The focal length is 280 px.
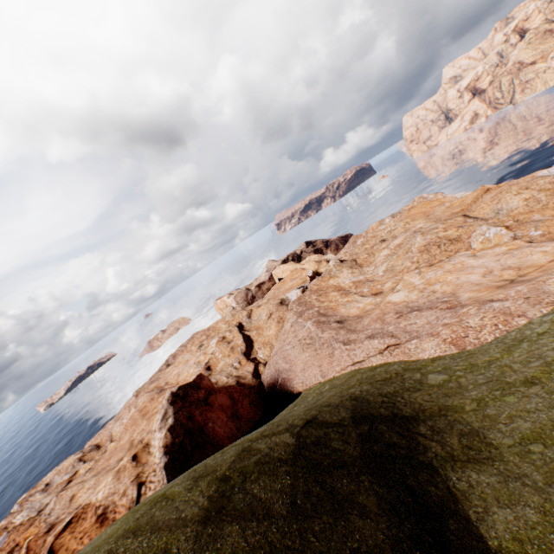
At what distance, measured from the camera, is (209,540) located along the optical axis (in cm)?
707

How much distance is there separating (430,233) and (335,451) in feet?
106

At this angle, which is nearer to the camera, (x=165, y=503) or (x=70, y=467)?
(x=165, y=503)

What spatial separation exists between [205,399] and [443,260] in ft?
92.9

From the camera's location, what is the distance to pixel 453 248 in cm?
3111

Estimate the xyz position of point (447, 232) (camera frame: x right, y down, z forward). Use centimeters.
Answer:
(2027, -529, 3284)

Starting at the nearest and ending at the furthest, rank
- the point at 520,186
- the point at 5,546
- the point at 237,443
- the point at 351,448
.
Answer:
1. the point at 351,448
2. the point at 237,443
3. the point at 5,546
4. the point at 520,186

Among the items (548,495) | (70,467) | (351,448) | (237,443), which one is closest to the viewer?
(548,495)

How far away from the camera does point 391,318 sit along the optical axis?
25891 millimetres

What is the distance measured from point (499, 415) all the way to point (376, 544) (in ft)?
26.9

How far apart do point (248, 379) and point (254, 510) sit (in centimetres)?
2949

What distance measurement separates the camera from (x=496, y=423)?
11.1 m

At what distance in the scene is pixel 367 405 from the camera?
14430mm

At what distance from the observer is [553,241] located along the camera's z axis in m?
23.9

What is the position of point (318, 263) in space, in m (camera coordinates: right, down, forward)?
(10.95, -3.57, 73.75)

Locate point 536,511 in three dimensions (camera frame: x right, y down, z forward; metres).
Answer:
(7.02, 6.34, 7.50)

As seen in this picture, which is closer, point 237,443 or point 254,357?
point 237,443

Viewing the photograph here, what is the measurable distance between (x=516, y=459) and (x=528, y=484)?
1.11 m

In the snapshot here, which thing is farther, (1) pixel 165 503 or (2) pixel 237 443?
(2) pixel 237 443

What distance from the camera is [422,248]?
33.9m

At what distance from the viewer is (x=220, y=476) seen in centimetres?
938

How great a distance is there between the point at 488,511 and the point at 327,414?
701 centimetres

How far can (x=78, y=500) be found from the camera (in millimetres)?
18438
